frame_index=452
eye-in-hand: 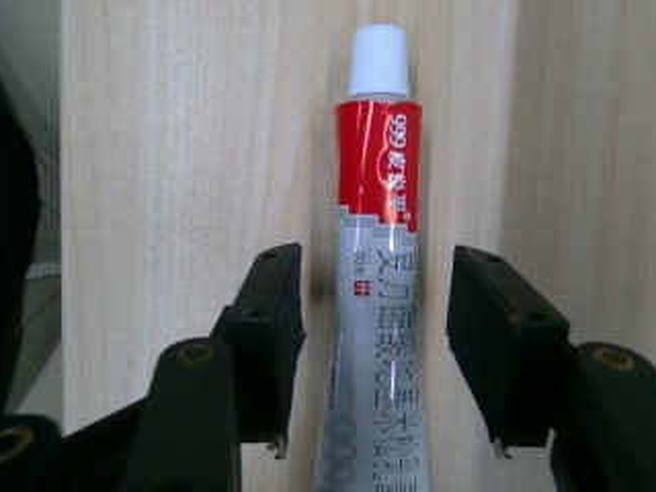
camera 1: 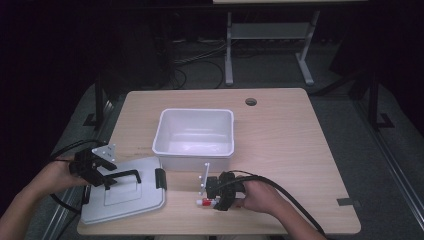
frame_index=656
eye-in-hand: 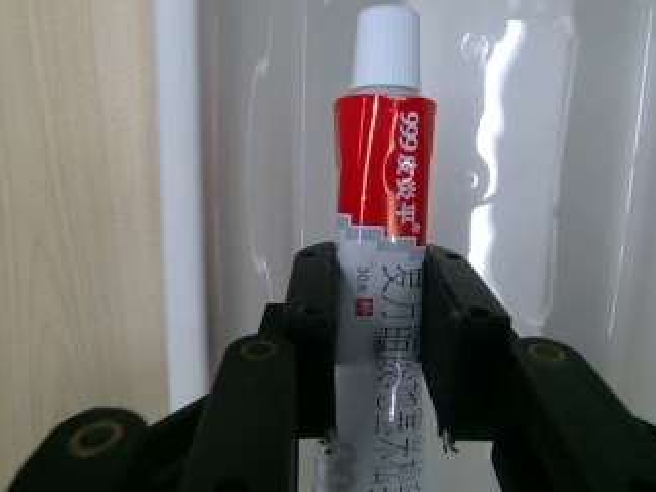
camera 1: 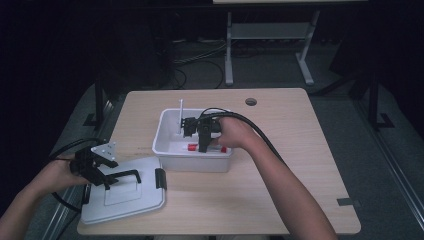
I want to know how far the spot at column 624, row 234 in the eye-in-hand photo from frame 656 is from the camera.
About 0.206 meters.
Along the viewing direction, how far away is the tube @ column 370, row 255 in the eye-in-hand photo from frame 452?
About 0.102 meters.
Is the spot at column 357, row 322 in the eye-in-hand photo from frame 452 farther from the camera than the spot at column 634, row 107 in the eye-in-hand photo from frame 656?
Nope.
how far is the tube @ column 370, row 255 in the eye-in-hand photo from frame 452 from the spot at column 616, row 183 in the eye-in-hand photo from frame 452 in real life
About 0.073 meters.
